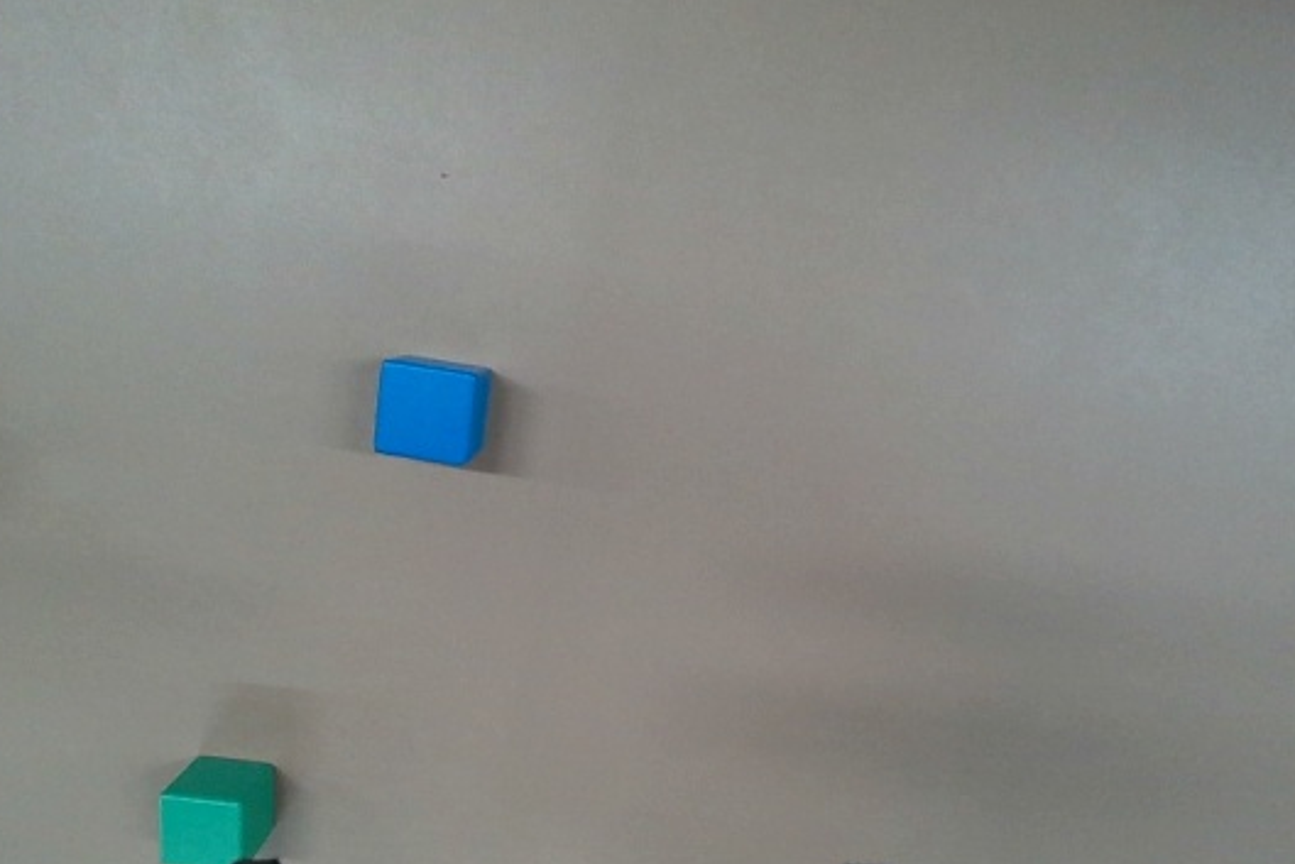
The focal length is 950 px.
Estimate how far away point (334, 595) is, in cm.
57.0
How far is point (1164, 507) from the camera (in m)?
0.552
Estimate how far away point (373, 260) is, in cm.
52.2
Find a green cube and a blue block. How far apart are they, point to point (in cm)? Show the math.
Green cube: at (219, 804), depth ≈ 55.4 cm
Blue block: at (429, 417), depth ≈ 48.9 cm
Gap across the image ≈ 25.8 cm
Depth gap = 55.4 - 48.9 = 6.5 cm
Straight-line distance = √(gap across the image² + depth gap²) = √(25.8² + 6.5²) = 26.6 cm
